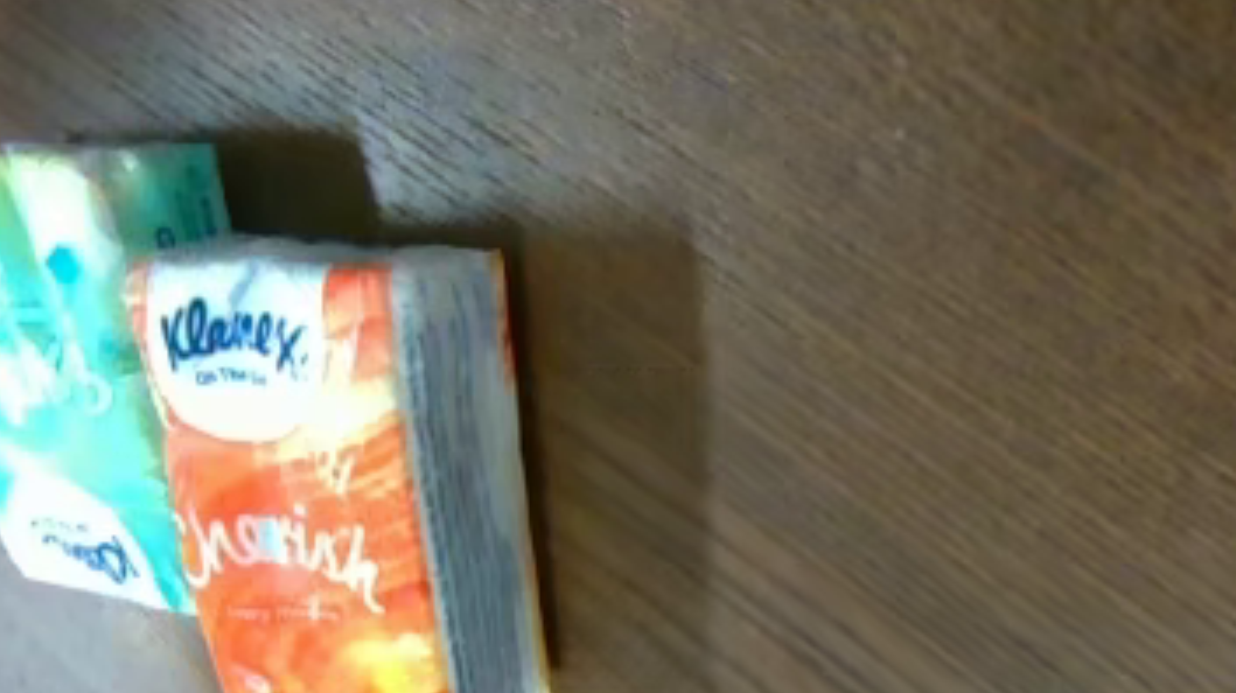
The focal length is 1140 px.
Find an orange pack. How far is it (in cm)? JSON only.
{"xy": [330, 351], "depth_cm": 15.4}
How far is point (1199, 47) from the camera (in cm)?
12.6
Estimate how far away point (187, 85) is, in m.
0.19
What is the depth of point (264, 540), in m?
0.17
